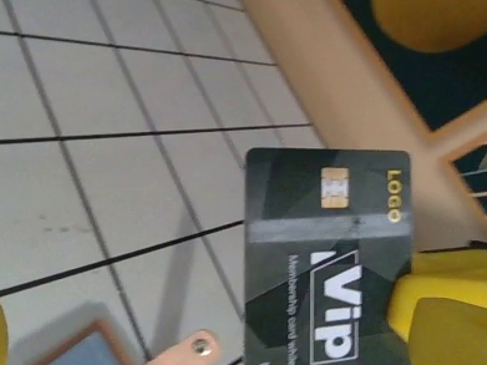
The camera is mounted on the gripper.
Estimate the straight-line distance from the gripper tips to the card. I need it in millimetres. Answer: 53 millimetres.
